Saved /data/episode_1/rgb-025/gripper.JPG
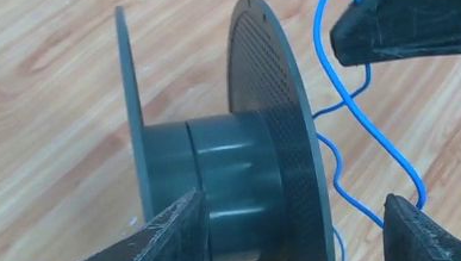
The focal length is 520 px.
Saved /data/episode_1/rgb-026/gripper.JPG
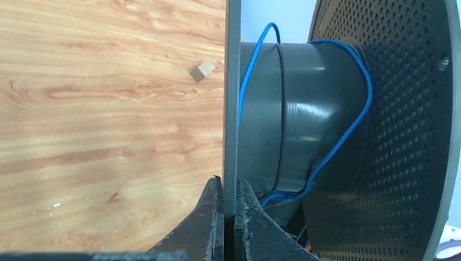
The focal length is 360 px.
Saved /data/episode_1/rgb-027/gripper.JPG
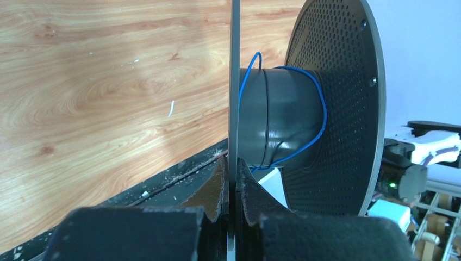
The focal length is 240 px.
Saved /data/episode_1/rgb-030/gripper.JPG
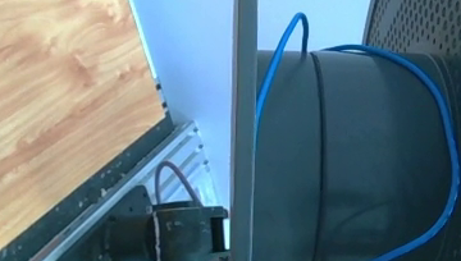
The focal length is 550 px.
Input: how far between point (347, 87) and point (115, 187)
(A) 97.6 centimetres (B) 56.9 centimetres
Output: (B) 56.9 centimetres
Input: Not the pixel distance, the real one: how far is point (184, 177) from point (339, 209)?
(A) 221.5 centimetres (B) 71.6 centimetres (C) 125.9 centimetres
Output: (B) 71.6 centimetres
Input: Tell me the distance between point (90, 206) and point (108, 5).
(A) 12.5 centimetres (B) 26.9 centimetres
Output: (B) 26.9 centimetres
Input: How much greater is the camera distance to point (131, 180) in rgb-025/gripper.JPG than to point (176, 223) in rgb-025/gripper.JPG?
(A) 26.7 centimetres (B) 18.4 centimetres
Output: (A) 26.7 centimetres
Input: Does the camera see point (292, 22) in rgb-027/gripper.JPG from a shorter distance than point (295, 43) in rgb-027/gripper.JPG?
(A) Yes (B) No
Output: (B) No
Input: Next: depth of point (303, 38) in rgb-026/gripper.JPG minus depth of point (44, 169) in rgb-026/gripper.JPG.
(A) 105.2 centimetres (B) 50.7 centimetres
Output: (B) 50.7 centimetres
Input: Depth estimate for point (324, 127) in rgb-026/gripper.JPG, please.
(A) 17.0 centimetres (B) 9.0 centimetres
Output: (A) 17.0 centimetres
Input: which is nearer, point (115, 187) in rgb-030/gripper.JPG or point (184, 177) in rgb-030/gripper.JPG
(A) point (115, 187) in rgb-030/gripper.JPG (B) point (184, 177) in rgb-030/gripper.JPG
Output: (A) point (115, 187) in rgb-030/gripper.JPG
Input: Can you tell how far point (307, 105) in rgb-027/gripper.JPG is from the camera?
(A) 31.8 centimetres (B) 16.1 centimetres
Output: (B) 16.1 centimetres
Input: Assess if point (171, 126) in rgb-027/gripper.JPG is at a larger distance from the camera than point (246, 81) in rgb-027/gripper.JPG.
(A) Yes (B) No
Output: (A) Yes
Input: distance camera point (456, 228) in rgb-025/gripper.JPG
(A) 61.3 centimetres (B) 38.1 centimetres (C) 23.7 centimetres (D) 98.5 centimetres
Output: (B) 38.1 centimetres
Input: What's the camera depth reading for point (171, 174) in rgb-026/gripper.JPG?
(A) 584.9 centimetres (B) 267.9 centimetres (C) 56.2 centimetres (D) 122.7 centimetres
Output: (C) 56.2 centimetres
